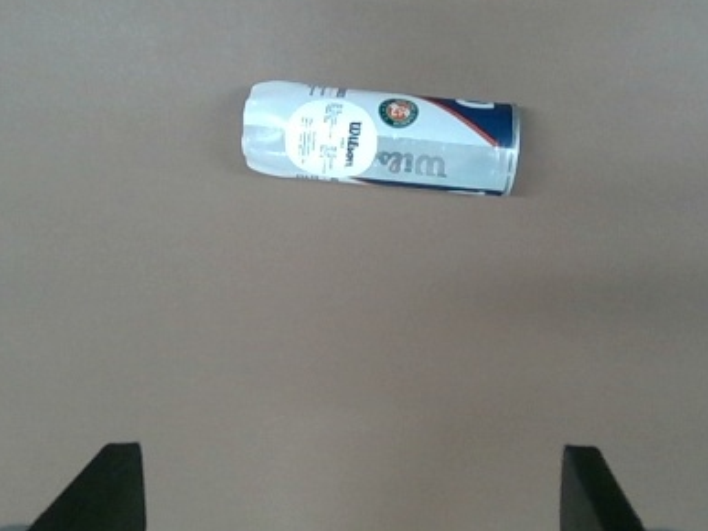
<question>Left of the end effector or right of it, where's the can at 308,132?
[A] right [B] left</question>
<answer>[B] left</answer>
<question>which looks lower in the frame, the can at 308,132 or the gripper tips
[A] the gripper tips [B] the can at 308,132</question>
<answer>[A] the gripper tips</answer>
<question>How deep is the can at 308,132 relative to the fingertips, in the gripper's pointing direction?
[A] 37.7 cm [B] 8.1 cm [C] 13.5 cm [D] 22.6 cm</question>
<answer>[A] 37.7 cm</answer>
